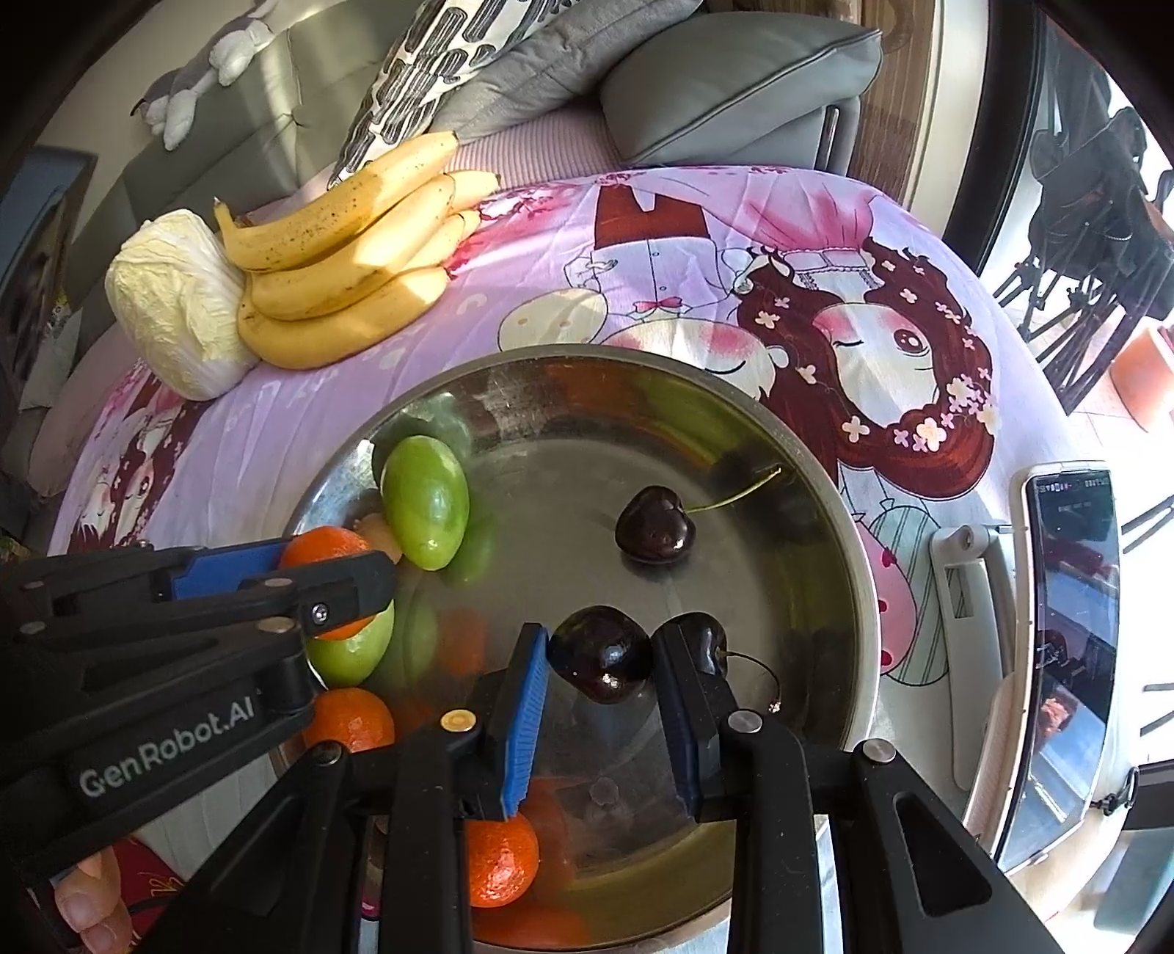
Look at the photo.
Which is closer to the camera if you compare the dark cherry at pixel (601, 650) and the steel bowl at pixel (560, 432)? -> The dark cherry.
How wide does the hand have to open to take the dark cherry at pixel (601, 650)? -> ~1.1in.
